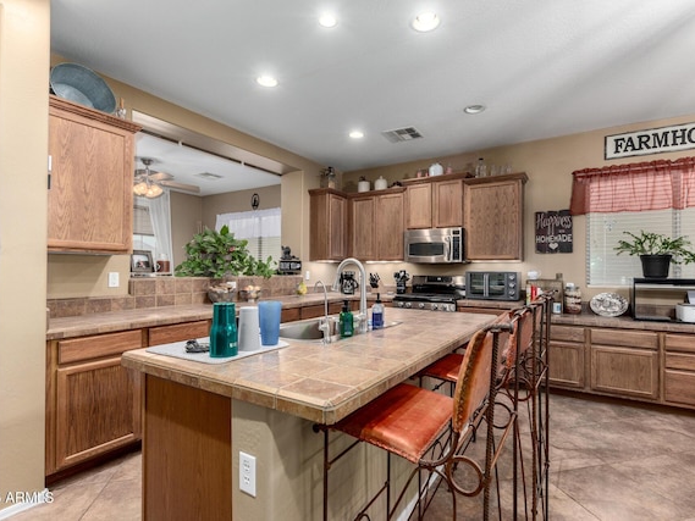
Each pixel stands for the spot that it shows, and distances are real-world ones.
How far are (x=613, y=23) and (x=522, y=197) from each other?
6.87 feet

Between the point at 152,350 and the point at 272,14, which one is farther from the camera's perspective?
the point at 272,14

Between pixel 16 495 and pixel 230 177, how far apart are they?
17.2 ft

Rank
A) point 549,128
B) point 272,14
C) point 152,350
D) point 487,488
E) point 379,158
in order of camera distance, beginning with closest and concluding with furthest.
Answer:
point 487,488, point 152,350, point 272,14, point 549,128, point 379,158

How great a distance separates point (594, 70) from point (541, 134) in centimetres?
139

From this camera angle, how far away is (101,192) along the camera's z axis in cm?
257

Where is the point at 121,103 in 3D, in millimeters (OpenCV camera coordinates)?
(-1610, -1126, 2695)

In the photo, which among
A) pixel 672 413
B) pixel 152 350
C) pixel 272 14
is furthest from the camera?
pixel 672 413

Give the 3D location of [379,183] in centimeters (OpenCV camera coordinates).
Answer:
(46, -109, 522)

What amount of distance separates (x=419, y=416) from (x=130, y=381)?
2.00 meters

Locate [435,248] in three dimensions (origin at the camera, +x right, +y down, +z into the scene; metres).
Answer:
(1.11, -0.15, 4.62)

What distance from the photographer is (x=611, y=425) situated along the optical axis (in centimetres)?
297

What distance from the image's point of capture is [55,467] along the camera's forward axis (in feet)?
6.92

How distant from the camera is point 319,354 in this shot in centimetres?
145

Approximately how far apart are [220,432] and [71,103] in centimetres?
235

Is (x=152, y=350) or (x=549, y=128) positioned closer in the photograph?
(x=152, y=350)

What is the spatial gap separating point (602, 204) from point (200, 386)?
169 inches

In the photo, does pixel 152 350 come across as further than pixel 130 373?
No

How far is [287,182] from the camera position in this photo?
5206 mm

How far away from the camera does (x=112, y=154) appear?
2.63 meters

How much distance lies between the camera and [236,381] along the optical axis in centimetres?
111

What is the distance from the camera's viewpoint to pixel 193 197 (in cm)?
793

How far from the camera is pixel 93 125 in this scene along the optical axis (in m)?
2.52
